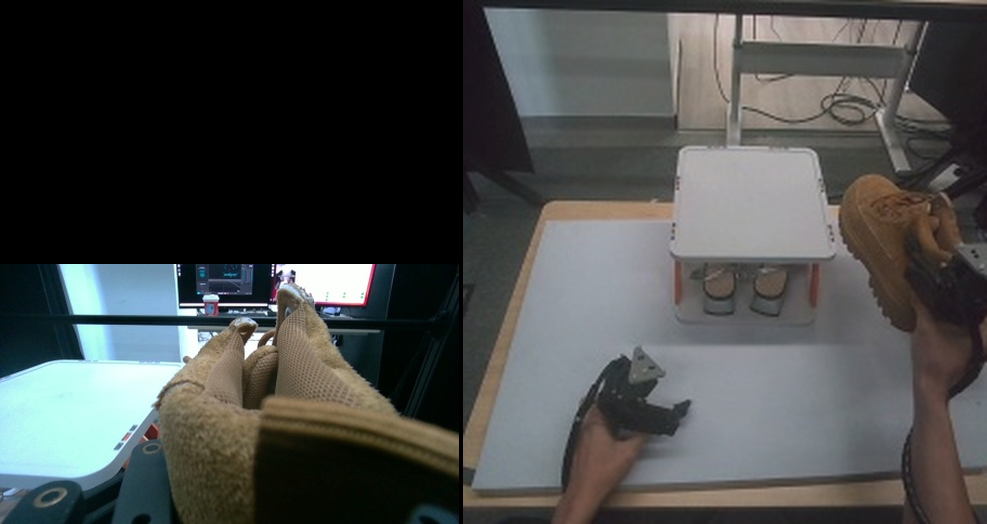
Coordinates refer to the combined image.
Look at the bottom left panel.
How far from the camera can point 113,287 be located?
4.877ft

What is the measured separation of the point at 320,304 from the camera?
4.837 feet

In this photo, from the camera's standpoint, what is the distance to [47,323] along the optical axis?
1116 mm

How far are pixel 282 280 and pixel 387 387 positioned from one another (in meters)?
0.90

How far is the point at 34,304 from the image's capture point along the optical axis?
1114mm

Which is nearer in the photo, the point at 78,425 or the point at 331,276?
the point at 78,425

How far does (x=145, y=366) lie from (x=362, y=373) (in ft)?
5.03

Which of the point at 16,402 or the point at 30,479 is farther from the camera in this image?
the point at 16,402

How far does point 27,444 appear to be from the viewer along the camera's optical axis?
19.2 cm

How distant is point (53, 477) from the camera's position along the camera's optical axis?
15.6 centimetres

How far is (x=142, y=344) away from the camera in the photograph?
169.6 cm

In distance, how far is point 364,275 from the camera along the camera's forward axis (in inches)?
51.62

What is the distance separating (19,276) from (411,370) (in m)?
1.91

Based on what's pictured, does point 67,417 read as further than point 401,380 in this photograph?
No

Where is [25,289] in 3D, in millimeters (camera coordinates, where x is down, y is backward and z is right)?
(-482, -1083, -942)

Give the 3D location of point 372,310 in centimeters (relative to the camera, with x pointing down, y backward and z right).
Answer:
(-48.0, -134.2, 82.1)

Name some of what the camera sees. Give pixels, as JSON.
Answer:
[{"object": "padded collar", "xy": [304, 416]}]

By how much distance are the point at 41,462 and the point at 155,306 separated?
1.55 metres
